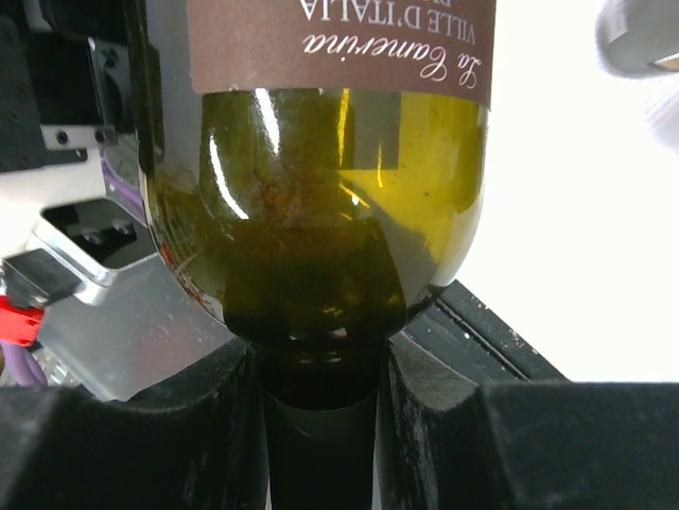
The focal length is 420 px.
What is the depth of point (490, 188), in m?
0.359
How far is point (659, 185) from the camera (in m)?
0.316
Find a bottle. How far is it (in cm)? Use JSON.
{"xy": [310, 130], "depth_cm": 6.8}
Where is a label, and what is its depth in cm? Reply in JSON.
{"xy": [430, 47], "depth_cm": 7.1}
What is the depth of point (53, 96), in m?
0.164
